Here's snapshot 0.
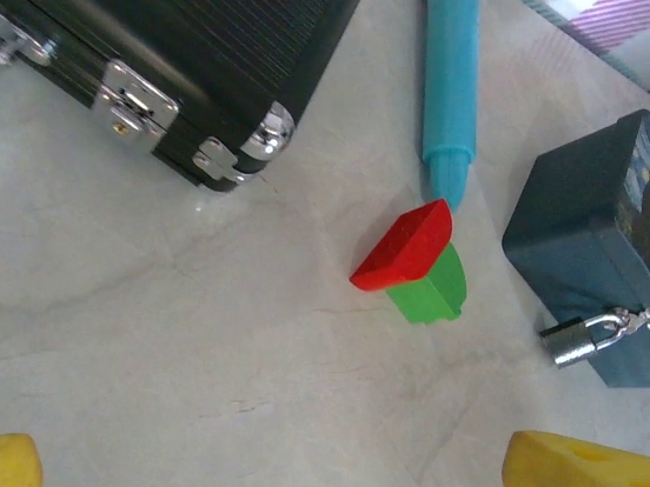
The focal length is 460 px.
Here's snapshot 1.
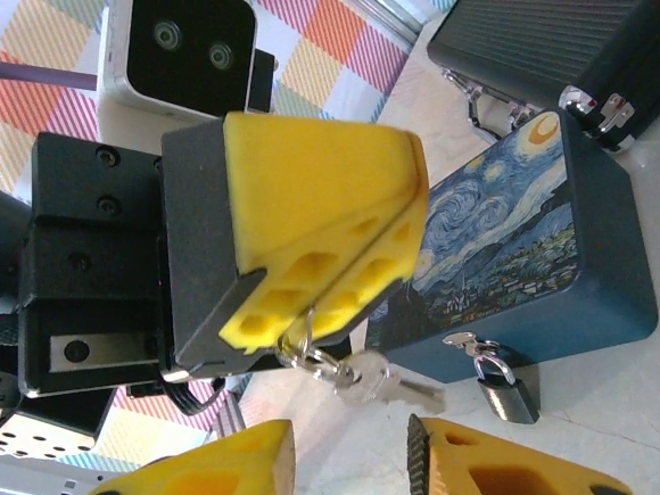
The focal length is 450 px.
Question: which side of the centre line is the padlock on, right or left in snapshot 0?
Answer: Right.

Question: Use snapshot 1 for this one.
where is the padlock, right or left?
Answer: Right.

